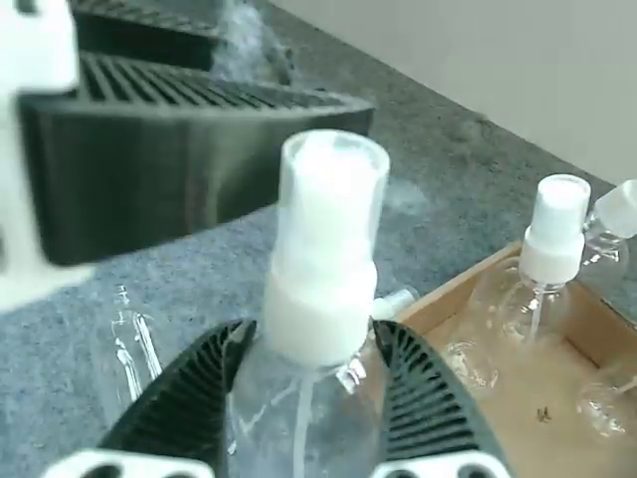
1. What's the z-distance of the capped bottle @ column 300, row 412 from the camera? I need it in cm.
10.1 cm
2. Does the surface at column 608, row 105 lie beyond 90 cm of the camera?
no
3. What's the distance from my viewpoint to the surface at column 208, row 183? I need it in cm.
7.1 cm
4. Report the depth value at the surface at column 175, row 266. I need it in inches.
11.9 in
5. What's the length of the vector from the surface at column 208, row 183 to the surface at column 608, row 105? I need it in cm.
41.6 cm
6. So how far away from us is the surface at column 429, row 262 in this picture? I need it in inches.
12.9 in
